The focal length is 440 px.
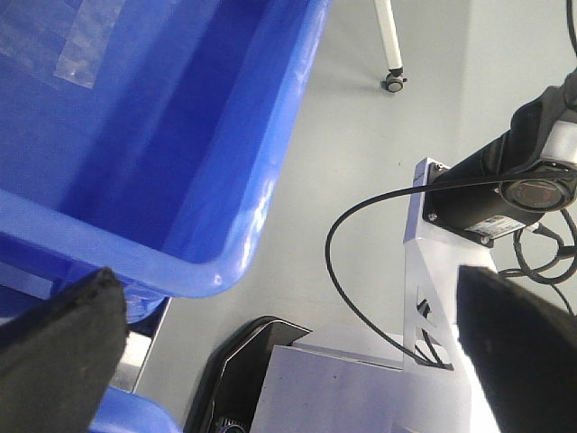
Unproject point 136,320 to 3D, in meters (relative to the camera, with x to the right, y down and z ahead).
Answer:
(-0.108, 0.088, 0.314)

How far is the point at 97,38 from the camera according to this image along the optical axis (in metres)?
0.39

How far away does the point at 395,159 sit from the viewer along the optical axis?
1.47 metres

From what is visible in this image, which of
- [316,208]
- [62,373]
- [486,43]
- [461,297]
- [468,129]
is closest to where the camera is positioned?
[62,373]

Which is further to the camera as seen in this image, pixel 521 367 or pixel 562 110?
pixel 562 110

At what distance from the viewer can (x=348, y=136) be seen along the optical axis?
1.43 metres

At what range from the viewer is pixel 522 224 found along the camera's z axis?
43.2cm

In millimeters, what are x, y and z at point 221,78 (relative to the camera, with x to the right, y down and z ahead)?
(-68, -118, 445)

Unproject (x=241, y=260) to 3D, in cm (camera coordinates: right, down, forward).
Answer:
(-2.3, 3.0, 20.9)

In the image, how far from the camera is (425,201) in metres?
0.48

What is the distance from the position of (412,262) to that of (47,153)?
0.35 m

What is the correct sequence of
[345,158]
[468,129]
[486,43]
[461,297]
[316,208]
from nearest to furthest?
[461,297] → [316,208] → [345,158] → [468,129] → [486,43]

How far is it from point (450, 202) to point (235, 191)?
0.963ft

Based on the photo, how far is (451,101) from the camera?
1.67 m

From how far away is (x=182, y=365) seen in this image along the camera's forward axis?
3.244ft

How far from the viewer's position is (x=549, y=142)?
1.147 feet

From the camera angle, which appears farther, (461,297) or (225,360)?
(225,360)

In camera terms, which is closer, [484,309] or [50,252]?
[484,309]

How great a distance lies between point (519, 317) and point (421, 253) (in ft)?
1.28

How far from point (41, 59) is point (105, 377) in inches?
13.74

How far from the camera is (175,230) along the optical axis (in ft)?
1.18

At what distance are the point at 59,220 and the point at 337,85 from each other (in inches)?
55.05

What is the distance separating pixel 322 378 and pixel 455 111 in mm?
1221
